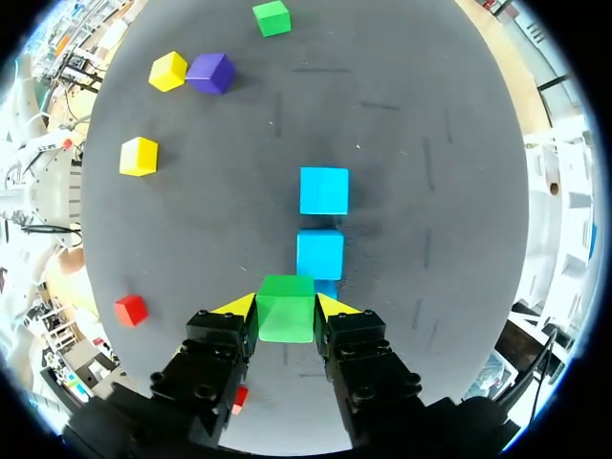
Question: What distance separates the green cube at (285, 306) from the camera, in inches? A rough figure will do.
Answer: Around 4 in

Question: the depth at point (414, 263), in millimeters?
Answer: Around 152 mm

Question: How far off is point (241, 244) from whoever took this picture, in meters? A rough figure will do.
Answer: Around 0.16 m

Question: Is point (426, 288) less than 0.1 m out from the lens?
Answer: No

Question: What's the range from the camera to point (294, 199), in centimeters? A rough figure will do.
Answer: Around 16 cm

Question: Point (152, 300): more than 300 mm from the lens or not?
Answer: No

